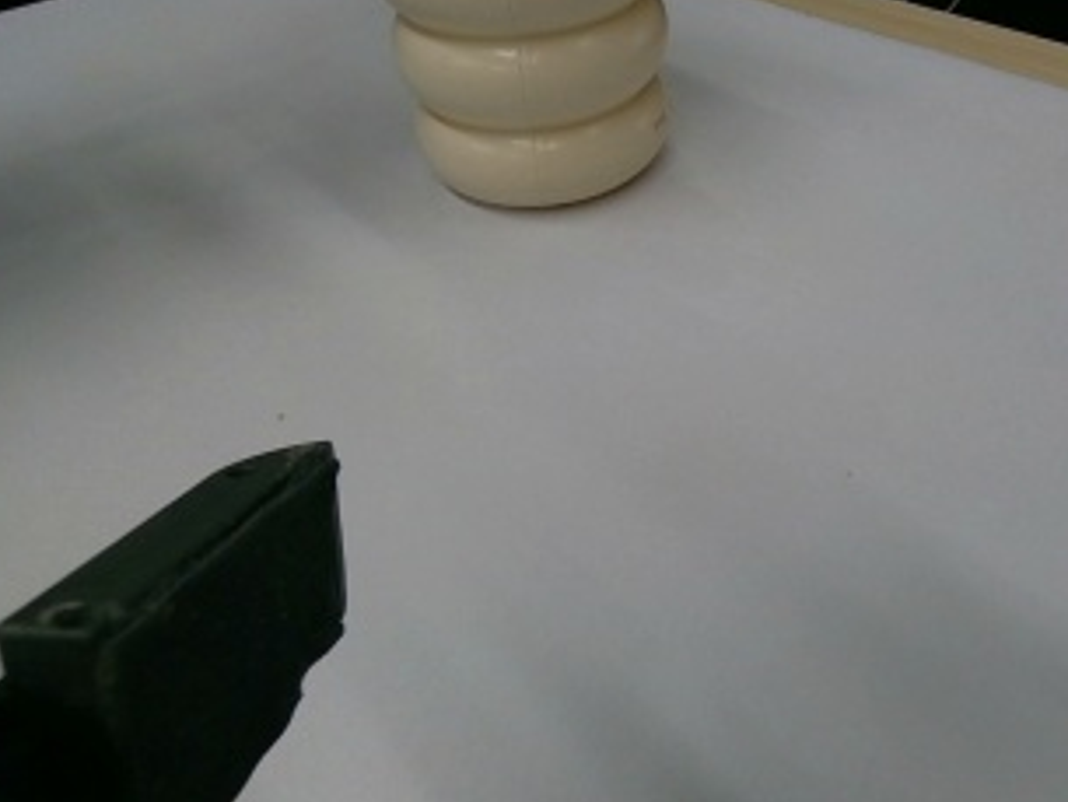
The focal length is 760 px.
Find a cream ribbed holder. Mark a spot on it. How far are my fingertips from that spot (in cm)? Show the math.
Where the fingertips would meet: at (695, 468), depth ≈ 11.2 cm
Cream ribbed holder: at (530, 64), depth ≈ 25.0 cm
Ahead = object depth - fingertip depth = 25.0 - 11.2 = 13.8 cm
Right of the fingertips ≈ -4.3 cm
Down from the fingertips ≈ -12.3 cm
Straight-line distance = √(ahead² + right² + down²) = √(13.8² + (-4.3)² + (-12.3)²) = 19.0 cm
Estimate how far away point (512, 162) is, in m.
0.276
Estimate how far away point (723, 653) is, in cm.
17.3
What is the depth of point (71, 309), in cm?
27.6
